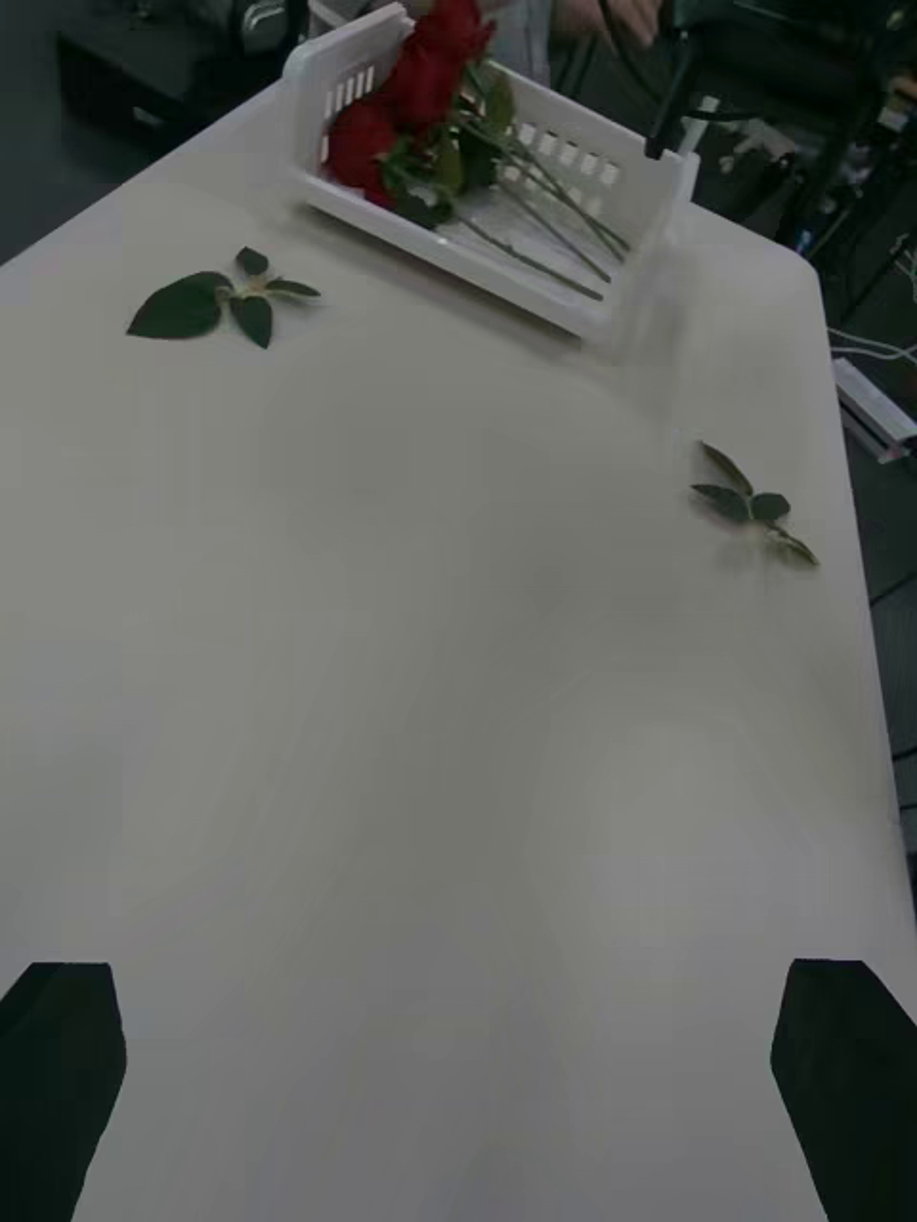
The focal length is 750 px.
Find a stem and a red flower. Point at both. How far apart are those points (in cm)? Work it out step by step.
Stem: at (501, 184), depth ~ 82.2 cm
Red flower: at (354, 146), depth ~ 71.2 cm
Offset in the image plane ~ 15.0 cm
Depth offset = 82.2 - 71.2 = 11.0 cm
Distance = sqrt(offset in the image plane**2 + depth offset**2) = sqrt(15.0**2 + 11.0**2) = 18.6 cm
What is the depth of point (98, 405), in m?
0.490
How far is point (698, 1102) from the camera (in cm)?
35.3
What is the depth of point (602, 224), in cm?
83.1
